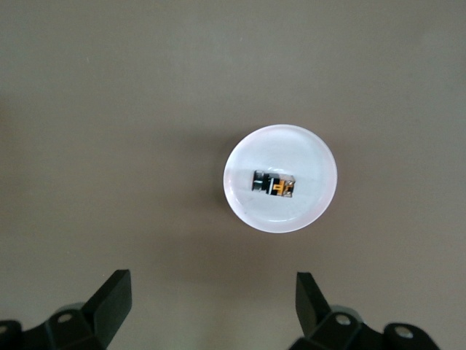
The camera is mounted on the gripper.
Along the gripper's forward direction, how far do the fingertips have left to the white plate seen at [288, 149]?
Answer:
About 12.1 inches.
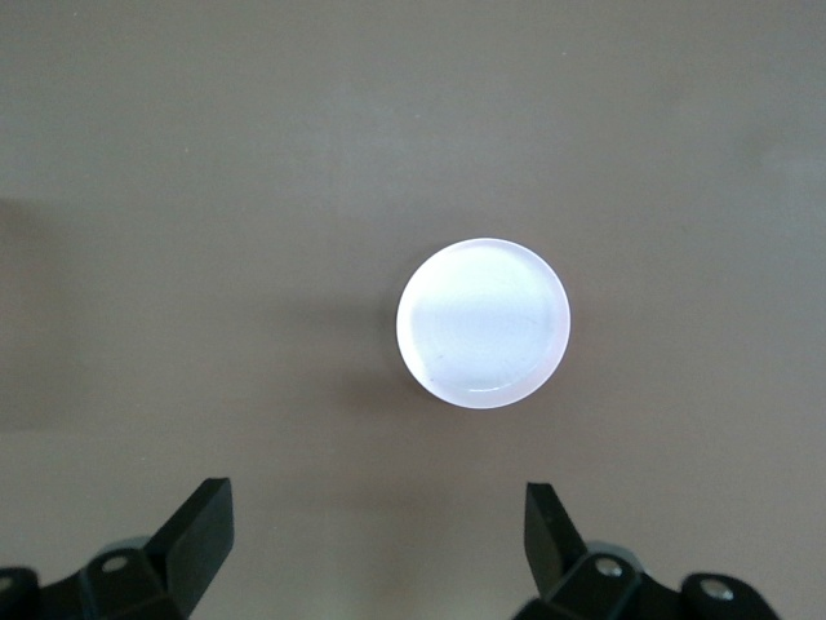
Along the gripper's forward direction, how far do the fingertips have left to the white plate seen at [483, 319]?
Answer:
About 15.2 inches.
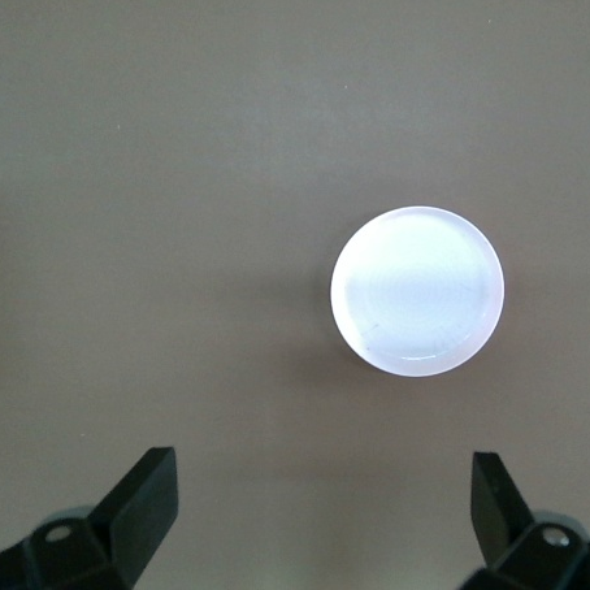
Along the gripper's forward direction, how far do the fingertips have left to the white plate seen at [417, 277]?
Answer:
About 15.4 inches.
